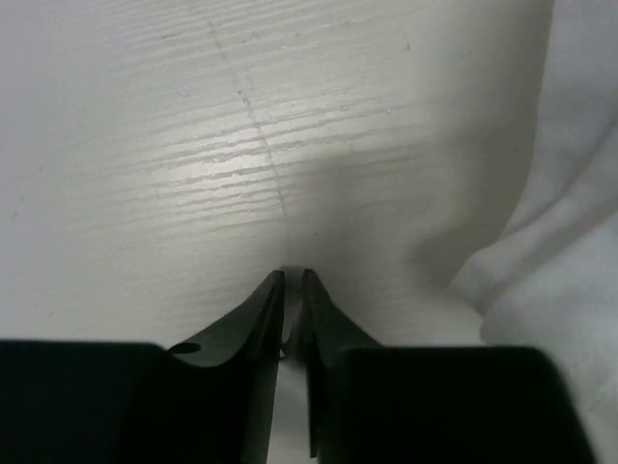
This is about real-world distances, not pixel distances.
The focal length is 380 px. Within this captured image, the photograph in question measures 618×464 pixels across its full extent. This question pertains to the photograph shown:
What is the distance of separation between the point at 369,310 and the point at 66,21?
156 millimetres

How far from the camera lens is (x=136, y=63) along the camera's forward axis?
0.137m

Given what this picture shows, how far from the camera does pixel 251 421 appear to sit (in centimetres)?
7.1

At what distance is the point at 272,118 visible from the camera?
0.140 m

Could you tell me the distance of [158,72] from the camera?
13.8 centimetres

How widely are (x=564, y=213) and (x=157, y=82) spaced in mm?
136

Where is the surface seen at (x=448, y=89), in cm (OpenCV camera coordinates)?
(5.1, -5.4, 13.8)

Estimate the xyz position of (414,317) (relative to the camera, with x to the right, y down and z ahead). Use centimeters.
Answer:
(4.2, 3.2, 15.1)

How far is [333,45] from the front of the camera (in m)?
0.136

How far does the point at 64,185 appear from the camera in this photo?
0.473 ft

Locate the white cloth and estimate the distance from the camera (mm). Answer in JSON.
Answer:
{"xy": [541, 243], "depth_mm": 87}

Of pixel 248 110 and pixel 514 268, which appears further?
pixel 248 110

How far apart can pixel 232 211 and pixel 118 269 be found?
52 millimetres

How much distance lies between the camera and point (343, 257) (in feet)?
0.484

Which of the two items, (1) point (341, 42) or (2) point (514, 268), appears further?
(1) point (341, 42)

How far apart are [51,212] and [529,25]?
19.2cm

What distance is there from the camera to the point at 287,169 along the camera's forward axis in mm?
143
